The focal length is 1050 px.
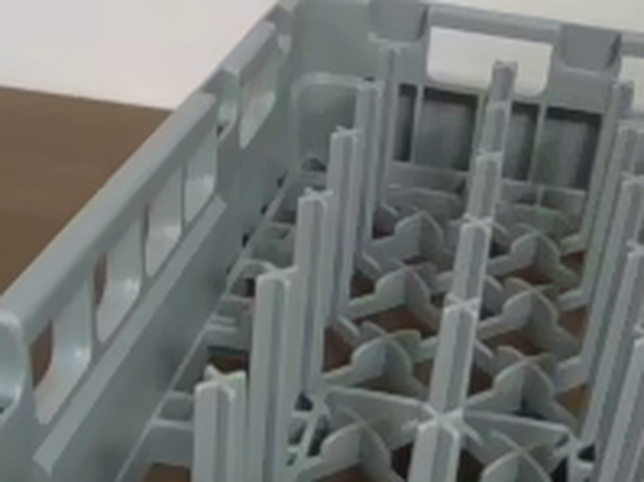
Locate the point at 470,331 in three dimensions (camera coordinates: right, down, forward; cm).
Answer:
(5.4, 3.2, 37.0)

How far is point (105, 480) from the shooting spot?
32.0 cm

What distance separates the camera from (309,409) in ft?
1.24

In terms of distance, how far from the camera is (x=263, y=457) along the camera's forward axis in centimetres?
33.2

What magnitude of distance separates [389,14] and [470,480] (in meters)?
0.25

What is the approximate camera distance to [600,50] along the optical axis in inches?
19.88

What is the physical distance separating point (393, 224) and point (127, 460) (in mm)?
192

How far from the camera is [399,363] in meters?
0.40

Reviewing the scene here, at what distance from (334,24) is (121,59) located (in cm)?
17.2

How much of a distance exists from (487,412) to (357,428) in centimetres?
4.9

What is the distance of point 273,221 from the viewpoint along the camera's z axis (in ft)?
1.51

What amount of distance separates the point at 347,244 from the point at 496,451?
0.11 meters

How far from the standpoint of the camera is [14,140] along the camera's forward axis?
1.936ft

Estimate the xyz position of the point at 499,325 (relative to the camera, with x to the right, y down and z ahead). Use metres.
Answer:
(0.073, 0.034, 0.422)

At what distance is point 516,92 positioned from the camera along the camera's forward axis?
51.8 centimetres

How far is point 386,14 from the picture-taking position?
0.51 metres

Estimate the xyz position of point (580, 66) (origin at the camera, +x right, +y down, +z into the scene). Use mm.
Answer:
(128, -86, 509)
